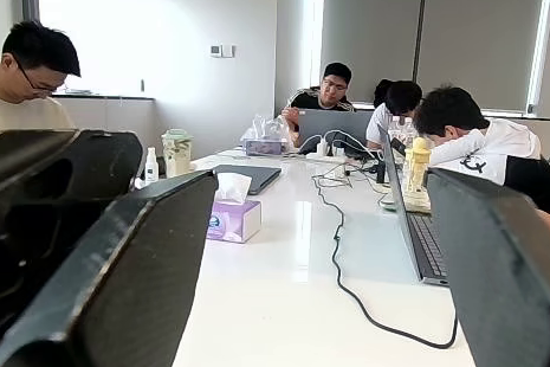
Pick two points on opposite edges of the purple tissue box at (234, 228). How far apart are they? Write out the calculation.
Physical size ≈ 7.2 cm
Endpoints: (234, 204), (234, 242)
Size in the image = 242 - 204 = 38 px
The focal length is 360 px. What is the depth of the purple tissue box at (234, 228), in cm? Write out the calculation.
Distance from the camera = focal length * physical size / size in the image = 360 * 7.2 / 38 = 68.2 cm
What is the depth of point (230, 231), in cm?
68.4
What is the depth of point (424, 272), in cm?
58.9
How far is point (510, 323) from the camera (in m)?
0.065
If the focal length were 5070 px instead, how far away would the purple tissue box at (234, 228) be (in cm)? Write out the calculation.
Distance from the camera = focal length * physical size / size in the image = 5070 * 7.2 / 38 = 960.6 cm
